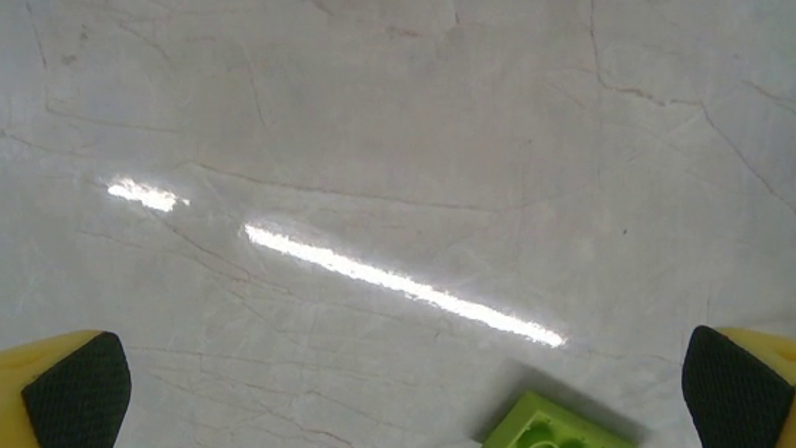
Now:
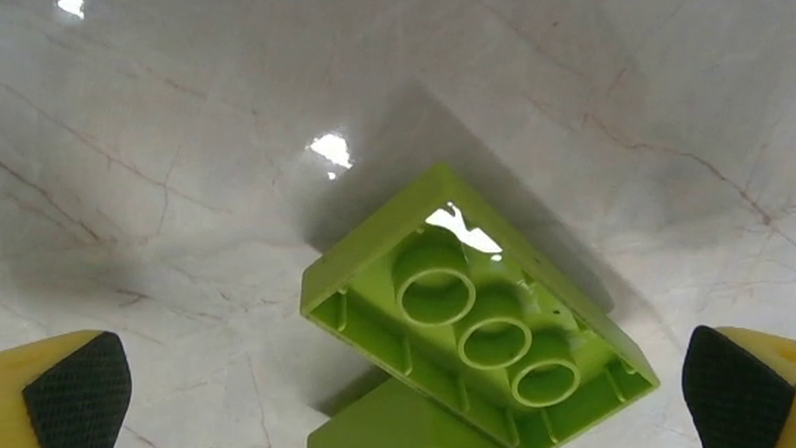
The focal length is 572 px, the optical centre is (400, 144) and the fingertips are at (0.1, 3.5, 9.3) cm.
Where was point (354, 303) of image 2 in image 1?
out of view
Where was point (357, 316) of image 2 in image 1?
out of view
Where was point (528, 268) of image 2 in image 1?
[581, 433]
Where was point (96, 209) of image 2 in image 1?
[372, 445]
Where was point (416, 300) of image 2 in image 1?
out of view
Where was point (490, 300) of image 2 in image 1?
out of view
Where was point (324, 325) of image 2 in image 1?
out of view
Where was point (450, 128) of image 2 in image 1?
[528, 371]
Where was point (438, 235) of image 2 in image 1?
[535, 425]
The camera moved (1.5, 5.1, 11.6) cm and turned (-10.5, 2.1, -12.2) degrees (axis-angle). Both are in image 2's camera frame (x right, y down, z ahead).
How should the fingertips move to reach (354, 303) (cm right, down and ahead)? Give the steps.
In image 1: out of view, so can't triangulate
Depth by eye: about 9.6 cm
Right of the camera = (x - centre x) * depth / focal length = (354 - 400) * 9.6 / 572 = -0.8 cm
Down from the camera = (y - centre y) * depth / focal length = (303 - 144) * 9.6 / 572 = 2.7 cm
Offset = (right, down, depth) - fingertips = (-0.8, 2.7, 9.6) - (0.1, 3.5, 9.3) = (-0.9, -0.8, 0.3) cm
Is that point where the fingertips would close? maybe
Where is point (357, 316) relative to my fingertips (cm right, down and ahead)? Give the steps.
In image 1: out of view, so can't triangulate
Depth by eye: about 9.6 cm
Right of the camera = (x - centre x) * depth / focal length = (357 - 400) * 9.6 / 572 = -0.7 cm
Down from the camera = (y - centre y) * depth / focal length = (316 - 144) * 9.6 / 572 = 2.9 cm
Offset = (right, down, depth) - fingertips = (-0.7, 2.9, 9.6) - (0.1, 3.5, 9.3) = (-0.8, -0.6, 0.3) cm
Is that point where the fingertips would close? maybe
